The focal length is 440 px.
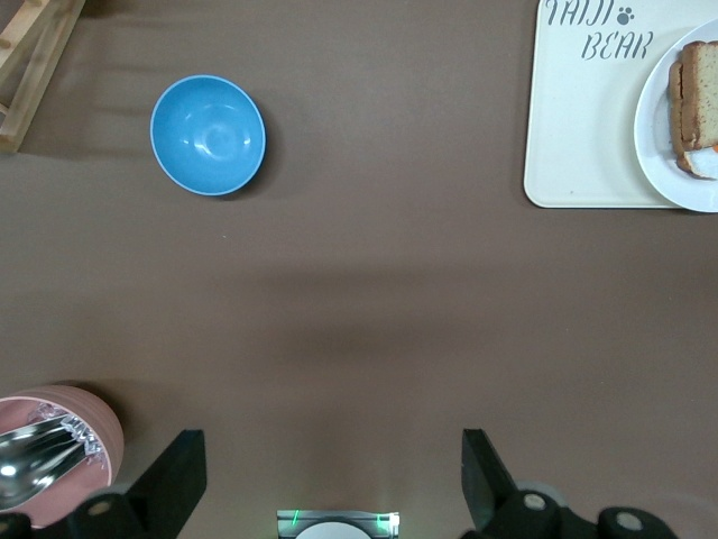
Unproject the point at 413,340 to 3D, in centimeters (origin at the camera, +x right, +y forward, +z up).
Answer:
(7.2, 61.4, -9.4)

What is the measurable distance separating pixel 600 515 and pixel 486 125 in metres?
0.519

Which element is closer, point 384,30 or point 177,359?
point 384,30

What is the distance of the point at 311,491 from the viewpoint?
2.215 feet

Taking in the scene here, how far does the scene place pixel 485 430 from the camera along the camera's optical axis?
0.645 m

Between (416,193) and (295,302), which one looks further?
(295,302)

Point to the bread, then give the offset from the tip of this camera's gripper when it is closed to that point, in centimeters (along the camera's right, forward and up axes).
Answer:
[698,97], offset (38.2, 31.3, 25.8)

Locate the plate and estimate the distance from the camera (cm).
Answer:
(661, 147), 54.8 cm

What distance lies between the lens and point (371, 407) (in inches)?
25.15

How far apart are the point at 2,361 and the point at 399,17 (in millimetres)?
729

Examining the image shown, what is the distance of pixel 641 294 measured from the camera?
1.937 ft

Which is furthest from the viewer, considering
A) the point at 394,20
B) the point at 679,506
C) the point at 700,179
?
the point at 679,506

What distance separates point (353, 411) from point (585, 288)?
0.370 metres

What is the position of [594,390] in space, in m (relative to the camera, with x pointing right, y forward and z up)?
(0.335, 0.625, -0.168)

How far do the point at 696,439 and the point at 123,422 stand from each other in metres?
0.856

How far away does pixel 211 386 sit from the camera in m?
0.636

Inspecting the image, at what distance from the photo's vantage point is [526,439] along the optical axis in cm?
64.7

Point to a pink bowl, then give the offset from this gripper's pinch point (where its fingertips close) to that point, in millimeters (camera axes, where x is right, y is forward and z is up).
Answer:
(56, 450), offset (-419, 440, -185)

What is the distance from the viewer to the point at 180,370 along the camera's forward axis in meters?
0.631

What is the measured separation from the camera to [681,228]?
1.873 ft
